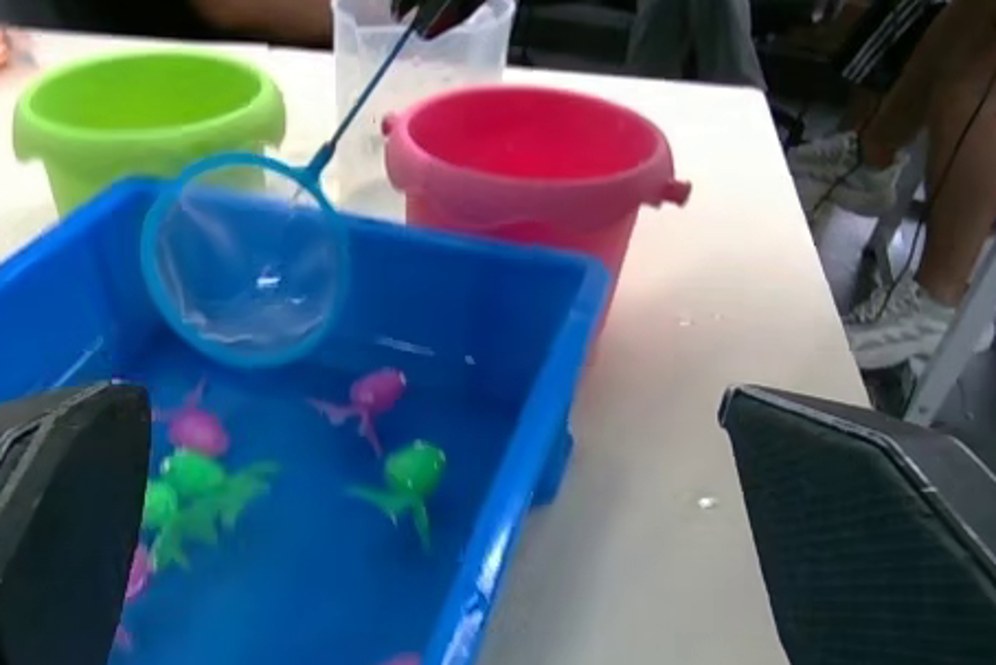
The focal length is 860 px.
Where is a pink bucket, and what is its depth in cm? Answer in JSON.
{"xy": [580, 148], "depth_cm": 37.7}
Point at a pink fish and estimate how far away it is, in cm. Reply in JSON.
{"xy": [376, 391], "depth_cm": 31.7}
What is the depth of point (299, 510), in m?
0.29
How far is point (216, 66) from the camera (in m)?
0.39
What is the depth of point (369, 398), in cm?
31.8
